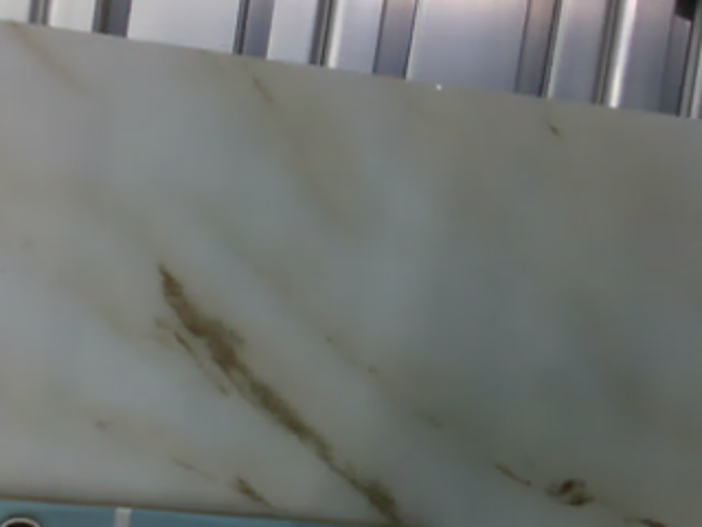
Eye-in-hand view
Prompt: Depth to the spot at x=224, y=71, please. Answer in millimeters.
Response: 278 mm

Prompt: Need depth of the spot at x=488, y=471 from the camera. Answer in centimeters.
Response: 28.0 cm

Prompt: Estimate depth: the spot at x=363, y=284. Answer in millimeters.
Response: 279 mm

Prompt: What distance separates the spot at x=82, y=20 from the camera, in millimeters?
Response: 279 mm

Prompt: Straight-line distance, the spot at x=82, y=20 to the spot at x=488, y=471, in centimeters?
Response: 17.1 cm

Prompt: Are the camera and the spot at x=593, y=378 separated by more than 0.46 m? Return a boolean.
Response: False

